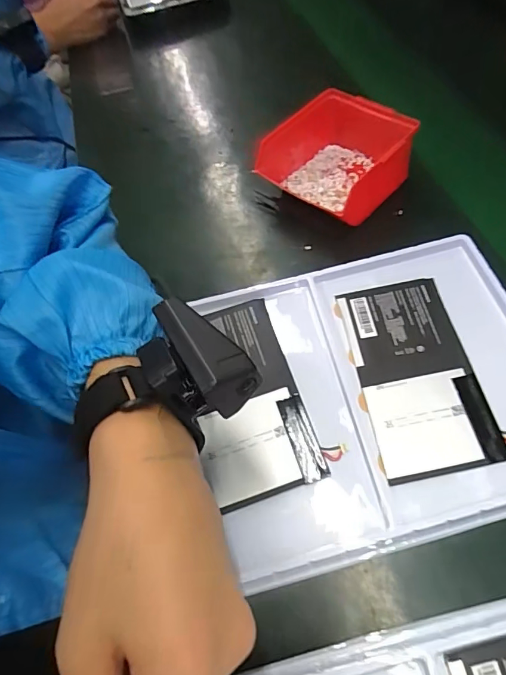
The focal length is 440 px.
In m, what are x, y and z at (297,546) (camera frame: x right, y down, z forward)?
(0.032, 0.139, 0.287)

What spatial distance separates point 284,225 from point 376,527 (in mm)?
320

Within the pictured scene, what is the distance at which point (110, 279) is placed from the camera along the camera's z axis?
0.860 feet

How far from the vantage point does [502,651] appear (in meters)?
0.222

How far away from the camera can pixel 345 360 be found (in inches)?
14.20

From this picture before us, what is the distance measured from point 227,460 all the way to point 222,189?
1.070ft

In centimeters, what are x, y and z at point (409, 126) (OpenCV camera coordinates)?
(16.4, -21.8, 43.3)

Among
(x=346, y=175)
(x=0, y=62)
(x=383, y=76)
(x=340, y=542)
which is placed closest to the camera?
(x=340, y=542)

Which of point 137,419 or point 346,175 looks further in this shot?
point 346,175

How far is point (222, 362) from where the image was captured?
0.221m

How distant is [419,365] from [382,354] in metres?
0.032

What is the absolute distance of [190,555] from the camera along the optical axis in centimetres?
18.5

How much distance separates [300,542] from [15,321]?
0.217m

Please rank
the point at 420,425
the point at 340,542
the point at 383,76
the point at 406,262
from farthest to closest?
1. the point at 383,76
2. the point at 406,262
3. the point at 420,425
4. the point at 340,542

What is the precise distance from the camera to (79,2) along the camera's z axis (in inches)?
30.16

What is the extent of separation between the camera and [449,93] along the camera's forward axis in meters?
0.970

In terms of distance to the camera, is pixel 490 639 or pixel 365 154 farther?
pixel 365 154

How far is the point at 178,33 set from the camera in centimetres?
81.8

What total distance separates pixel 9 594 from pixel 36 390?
11.0cm

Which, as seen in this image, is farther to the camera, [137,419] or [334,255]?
[334,255]

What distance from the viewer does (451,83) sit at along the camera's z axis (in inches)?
37.81

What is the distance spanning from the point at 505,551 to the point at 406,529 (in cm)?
7.3

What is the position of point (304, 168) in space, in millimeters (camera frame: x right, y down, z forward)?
(64, -198, 505)
